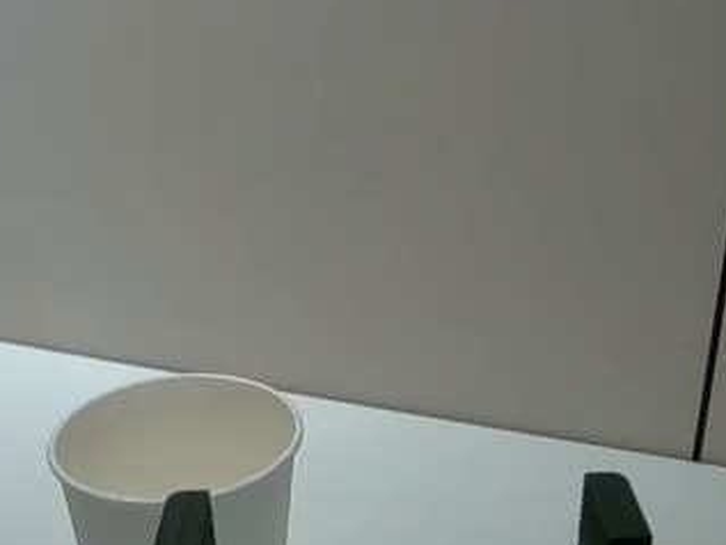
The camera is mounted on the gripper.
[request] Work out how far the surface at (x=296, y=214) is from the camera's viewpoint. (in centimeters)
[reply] around 55 cm
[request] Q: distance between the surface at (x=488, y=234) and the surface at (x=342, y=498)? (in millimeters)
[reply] around 167 mm
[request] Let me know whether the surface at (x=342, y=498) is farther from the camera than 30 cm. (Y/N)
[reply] Y
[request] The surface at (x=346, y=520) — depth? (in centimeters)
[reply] around 47 cm
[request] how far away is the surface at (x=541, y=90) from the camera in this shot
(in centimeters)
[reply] around 47 cm
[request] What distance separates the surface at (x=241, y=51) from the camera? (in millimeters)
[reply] around 517 mm
